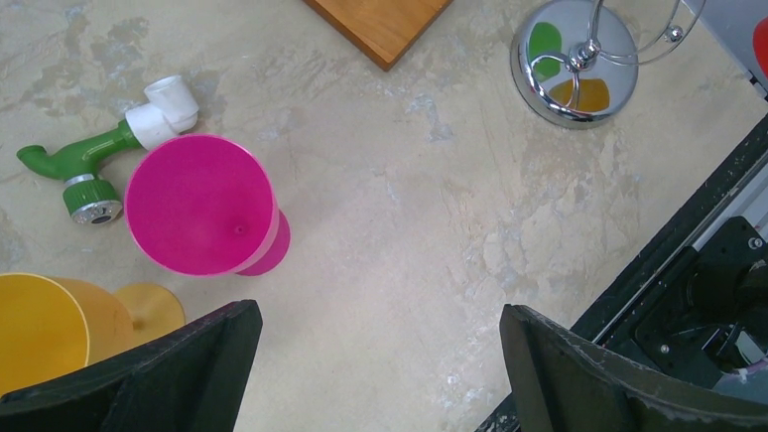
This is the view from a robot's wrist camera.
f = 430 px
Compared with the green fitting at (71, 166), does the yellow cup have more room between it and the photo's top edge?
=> yes
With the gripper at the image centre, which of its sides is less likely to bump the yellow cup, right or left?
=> right
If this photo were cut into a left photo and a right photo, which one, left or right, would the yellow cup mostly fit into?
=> left
